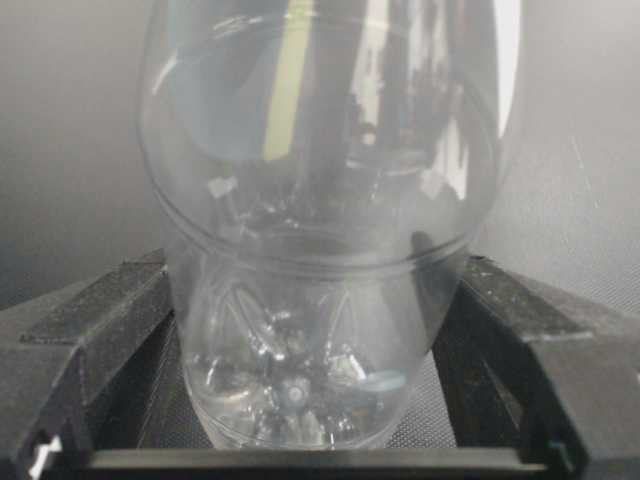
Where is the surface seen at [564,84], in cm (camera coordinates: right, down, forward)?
(8.5, -5.0, 21.1)

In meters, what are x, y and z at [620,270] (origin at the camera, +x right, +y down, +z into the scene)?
(0.084, 0.009, 0.171)

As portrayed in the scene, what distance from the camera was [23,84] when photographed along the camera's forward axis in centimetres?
19.8

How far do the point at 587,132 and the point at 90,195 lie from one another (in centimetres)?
15.1

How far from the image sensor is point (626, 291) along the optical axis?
0.551 ft

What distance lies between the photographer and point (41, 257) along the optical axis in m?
0.164

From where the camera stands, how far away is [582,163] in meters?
0.191

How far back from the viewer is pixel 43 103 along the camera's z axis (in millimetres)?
194

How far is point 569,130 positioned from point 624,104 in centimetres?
2.5

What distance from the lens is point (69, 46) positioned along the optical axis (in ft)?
0.688

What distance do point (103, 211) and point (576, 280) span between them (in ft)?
0.423

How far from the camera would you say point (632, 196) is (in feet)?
0.610

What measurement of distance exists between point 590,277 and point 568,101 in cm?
6.7

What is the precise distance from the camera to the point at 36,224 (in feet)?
0.556

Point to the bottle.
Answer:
(320, 200)
